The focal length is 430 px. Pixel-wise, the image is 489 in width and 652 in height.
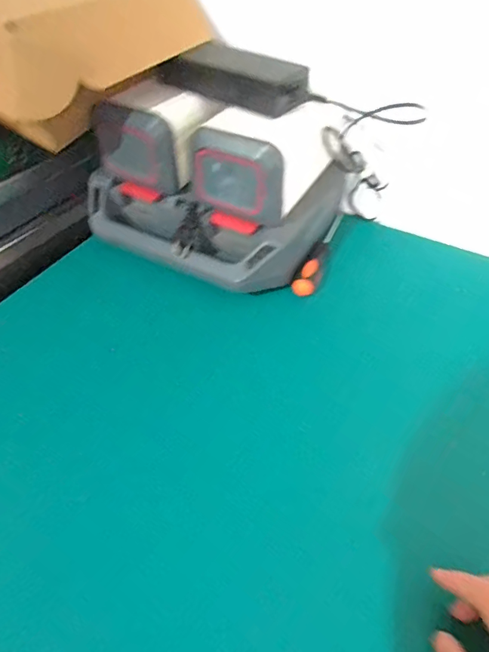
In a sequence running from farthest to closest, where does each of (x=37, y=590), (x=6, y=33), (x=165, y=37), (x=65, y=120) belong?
1. (x=165, y=37)
2. (x=37, y=590)
3. (x=65, y=120)
4. (x=6, y=33)

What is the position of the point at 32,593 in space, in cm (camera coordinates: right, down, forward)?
(-26.2, 33.1, 55.8)

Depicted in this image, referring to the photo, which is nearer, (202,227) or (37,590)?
(202,227)

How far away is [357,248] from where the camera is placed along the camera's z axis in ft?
1.893

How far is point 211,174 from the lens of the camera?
0.446 meters

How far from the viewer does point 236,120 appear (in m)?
0.450

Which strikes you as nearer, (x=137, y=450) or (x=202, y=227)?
(x=202, y=227)

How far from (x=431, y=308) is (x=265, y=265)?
0.832 feet

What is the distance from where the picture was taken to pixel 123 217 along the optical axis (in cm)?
55.2

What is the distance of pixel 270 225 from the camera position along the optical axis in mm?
467

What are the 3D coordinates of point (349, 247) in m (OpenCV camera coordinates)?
(0.142, -0.106, 0.572)

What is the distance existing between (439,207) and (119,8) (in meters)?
0.700

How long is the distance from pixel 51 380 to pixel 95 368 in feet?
0.200

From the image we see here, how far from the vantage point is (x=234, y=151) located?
0.422m

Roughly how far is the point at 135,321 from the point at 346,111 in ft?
1.244

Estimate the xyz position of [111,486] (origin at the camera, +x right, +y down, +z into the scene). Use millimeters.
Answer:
(-177, 215, 595)

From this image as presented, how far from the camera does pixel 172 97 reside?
18.66 inches

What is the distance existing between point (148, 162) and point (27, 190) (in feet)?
0.592

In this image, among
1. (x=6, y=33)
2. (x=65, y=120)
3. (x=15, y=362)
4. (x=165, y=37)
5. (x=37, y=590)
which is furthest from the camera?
(x=165, y=37)

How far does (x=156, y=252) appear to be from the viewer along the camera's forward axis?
1.726 feet

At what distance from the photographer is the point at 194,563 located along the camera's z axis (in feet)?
1.970

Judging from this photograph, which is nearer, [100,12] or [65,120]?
[65,120]

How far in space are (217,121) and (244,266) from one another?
0.154 metres
